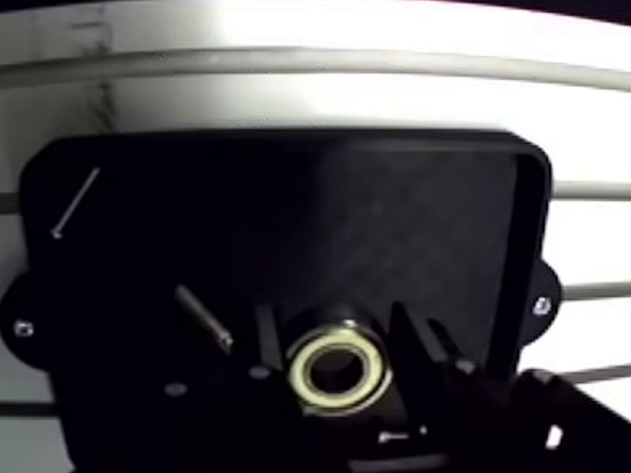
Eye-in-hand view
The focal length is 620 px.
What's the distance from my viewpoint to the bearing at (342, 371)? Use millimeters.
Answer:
181
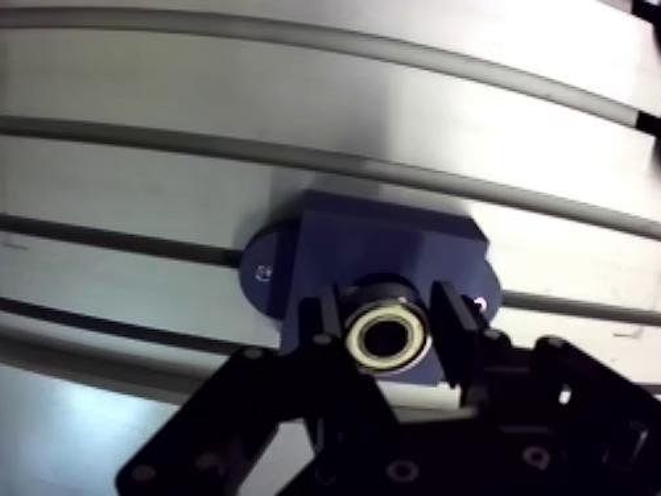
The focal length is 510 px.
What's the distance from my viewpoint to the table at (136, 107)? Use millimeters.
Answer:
192
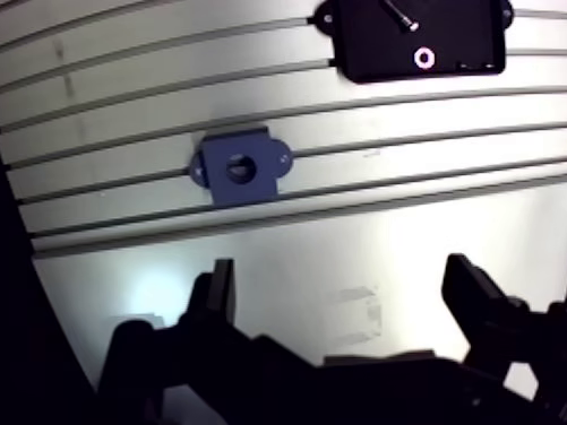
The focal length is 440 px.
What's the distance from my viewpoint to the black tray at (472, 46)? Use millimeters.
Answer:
450
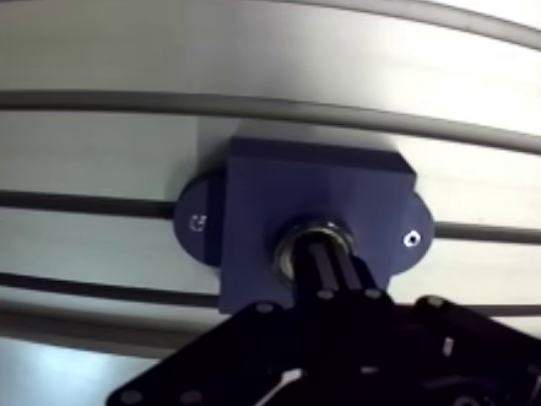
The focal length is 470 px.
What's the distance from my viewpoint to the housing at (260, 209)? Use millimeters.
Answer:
184
